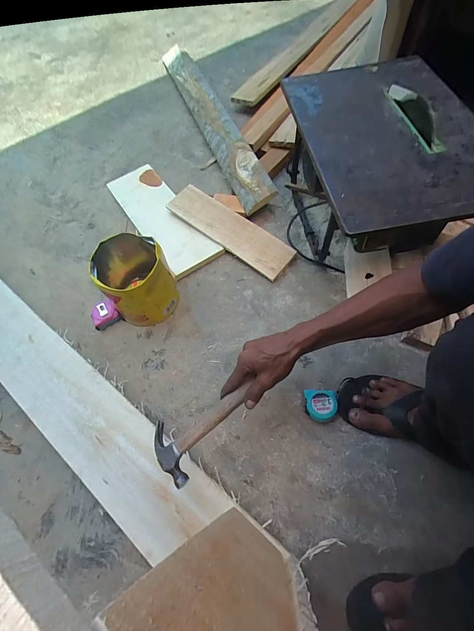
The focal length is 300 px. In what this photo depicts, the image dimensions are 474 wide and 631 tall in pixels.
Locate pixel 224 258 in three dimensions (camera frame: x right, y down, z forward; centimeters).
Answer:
(-3.2, -14.6, 77.4)

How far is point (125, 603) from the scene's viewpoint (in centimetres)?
12.2

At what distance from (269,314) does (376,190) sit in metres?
0.32

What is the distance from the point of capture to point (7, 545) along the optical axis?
10.6cm

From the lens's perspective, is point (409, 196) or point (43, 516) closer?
point (409, 196)

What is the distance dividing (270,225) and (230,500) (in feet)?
2.12

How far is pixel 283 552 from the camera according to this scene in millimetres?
467

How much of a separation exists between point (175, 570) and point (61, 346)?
0.62 m

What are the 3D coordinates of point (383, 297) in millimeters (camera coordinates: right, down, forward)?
(197, -24, 402)

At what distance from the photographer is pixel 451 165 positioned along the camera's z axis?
52.1 centimetres

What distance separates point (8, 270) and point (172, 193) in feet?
1.61

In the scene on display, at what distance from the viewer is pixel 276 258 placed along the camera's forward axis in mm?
735

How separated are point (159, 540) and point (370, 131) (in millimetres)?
810

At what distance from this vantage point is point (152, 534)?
491 millimetres

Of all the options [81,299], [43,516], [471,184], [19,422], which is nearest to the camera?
[471,184]

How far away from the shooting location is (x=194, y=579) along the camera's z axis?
0.585 feet

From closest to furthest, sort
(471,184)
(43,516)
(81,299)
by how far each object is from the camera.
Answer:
1. (471,184)
2. (43,516)
3. (81,299)

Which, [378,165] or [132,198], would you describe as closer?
[378,165]

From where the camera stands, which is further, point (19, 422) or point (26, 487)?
point (19, 422)

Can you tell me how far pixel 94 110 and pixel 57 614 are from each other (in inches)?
56.04

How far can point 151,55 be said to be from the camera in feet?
4.20

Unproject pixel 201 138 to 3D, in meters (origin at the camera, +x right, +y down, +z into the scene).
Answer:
(-0.113, -0.572, 0.969)

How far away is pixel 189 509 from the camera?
0.50 meters
